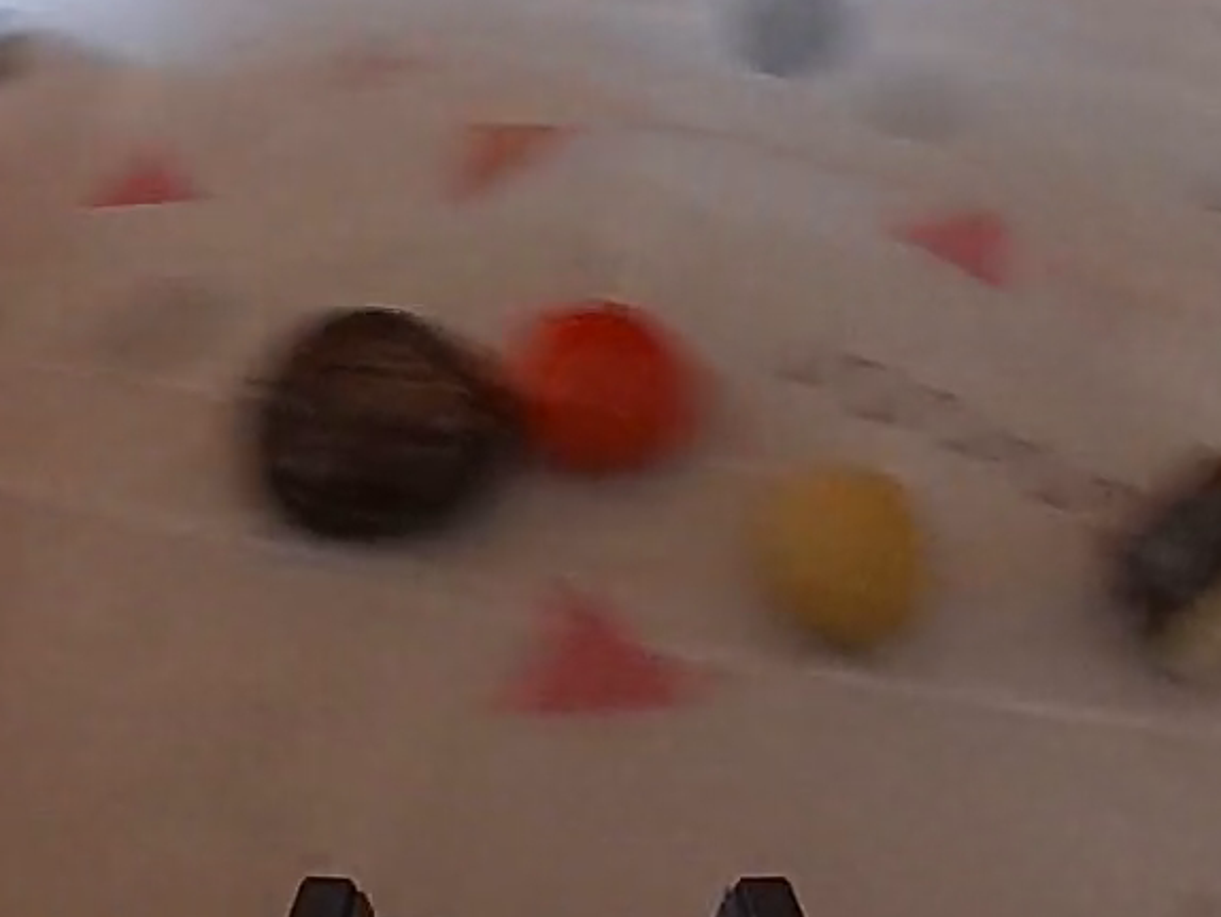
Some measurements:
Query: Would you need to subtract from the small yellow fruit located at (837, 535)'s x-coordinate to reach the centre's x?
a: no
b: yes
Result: b
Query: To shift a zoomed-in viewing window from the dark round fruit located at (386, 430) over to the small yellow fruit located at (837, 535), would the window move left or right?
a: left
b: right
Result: b
